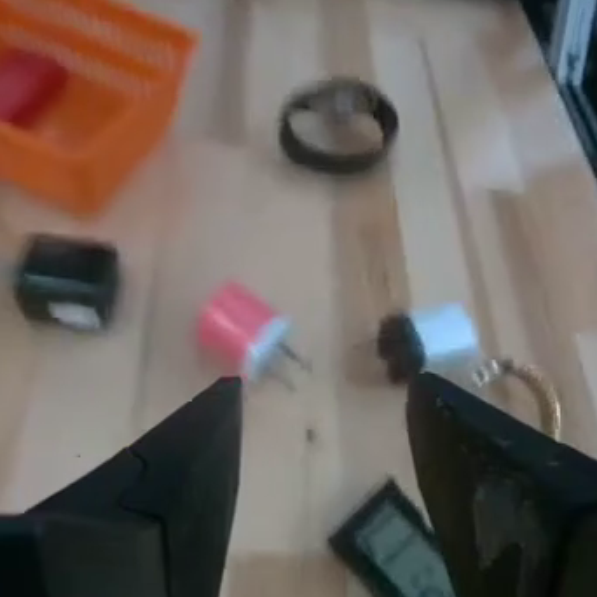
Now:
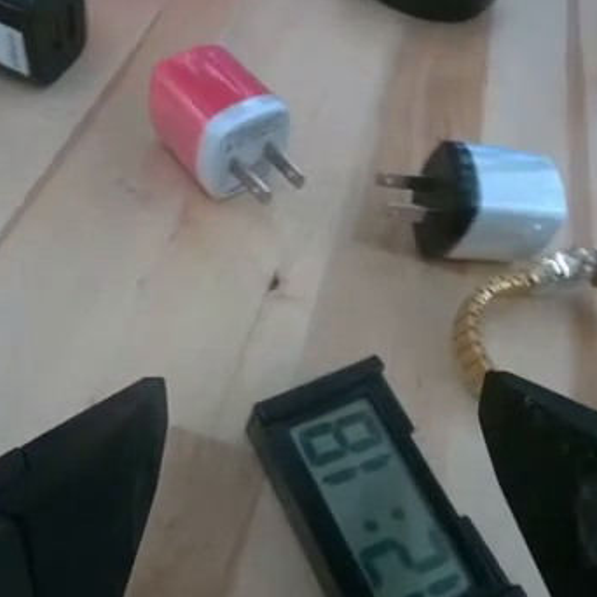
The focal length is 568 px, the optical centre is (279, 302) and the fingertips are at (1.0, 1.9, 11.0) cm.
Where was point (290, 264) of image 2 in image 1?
[315, 420]
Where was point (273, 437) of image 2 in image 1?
[343, 540]
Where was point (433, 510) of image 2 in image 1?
[447, 561]
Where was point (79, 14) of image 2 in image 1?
[118, 270]
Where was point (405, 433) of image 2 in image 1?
[420, 520]
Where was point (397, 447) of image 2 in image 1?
[418, 530]
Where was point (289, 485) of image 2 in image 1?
[362, 568]
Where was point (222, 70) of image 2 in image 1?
[245, 304]
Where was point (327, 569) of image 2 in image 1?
out of view
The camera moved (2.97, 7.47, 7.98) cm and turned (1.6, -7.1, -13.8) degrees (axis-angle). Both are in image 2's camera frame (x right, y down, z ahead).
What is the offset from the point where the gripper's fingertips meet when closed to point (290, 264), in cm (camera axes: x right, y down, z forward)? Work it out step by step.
Same point in image 1: (315, 420)
Lens distortion: small
Without the rotation = (315, 420) rotated by (-1.6, 7.1, 13.8) degrees = (354, 452)
Disparity in y = 452 - 264 = 188 px
Pixels from centre = 452 - 302 = 150 px
Depth = (focal length * move down - pixels from centre * move ahead) / disparity = (568 * 7.47 - 150 * 7.98) / 188 = (4242.96 - 1197) / 188 = 3045.96 / 188 = 16.2 cm
Right of the camera = (x - centre x) * depth / focal length = (290 - 279) * 16.2 / 568 = 0.3 cm
Down from the camera = (y - centre y) * depth / focal length = (264 - 302) * 16.2 / 568 = -1.1 cm
From the fingertips = (right, down, depth) - fingertips = (0.3, -1.1, 16.2) - (1.0, 1.9, 11.0) = (-0.7, -3.0, 5.2) cm
Between the fingers? no
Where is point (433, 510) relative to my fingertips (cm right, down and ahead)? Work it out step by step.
Same point in image 1: (447, 561)
Lens distortion: small
Without the rotation = (447, 561) rotated by (-1.6, 7.1, 13.8) degrees = (455, 634)
Disparity in y = 634 - 510 = 124 px
Pixels from centre = 634 - 302 = 332 px
Depth = (focal length * move down - pixels from centre * move ahead) / disparity = (568 * 7.47 - 332 * 7.98) / 124 = (4242.96 - 2649.36) / 124 = 1593.6 / 124 = 12.9 cm
Right of the camera = (x - centre x) * depth / focal length = (433 - 279) * 12.9 / 568 = 3.5 cm
Down from the camera = (y - centre y) * depth / focal length = (510 - 302) * 12.9 / 568 = 4.7 cm
From the fingertips = (right, down, depth) - fingertips = (3.5, 4.7, 12.9) - (1.0, 1.9, 11.0) = (2.5, 2.8, 1.9) cm
Between the fingers? no
